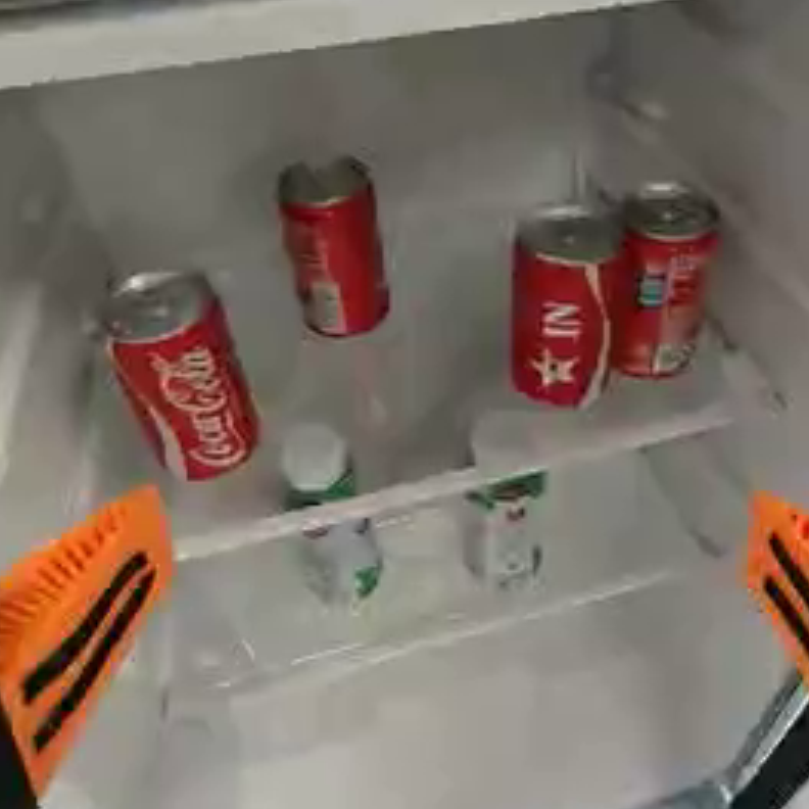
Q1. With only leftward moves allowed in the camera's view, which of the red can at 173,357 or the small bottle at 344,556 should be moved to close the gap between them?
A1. the small bottle

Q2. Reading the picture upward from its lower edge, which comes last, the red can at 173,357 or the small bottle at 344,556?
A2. the red can

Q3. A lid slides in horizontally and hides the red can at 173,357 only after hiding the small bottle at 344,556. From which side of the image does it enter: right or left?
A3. right

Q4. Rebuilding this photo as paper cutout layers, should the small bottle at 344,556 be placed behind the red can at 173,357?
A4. yes

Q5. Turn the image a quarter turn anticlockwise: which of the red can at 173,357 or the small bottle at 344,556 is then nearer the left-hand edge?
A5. the red can

